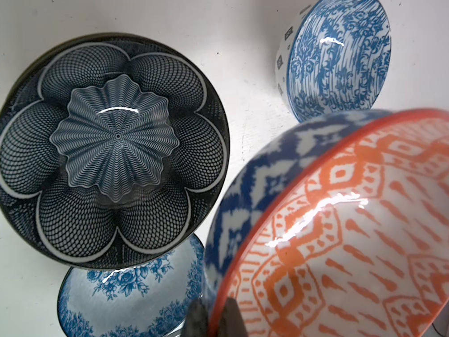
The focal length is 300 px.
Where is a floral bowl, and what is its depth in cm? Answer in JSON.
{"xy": [110, 146], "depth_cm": 19.1}
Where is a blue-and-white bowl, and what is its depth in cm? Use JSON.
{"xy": [333, 59], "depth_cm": 30.5}
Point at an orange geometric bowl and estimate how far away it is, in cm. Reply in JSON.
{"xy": [344, 272], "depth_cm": 14.7}
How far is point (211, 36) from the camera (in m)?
0.260
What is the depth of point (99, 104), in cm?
18.0
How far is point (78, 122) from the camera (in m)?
0.177
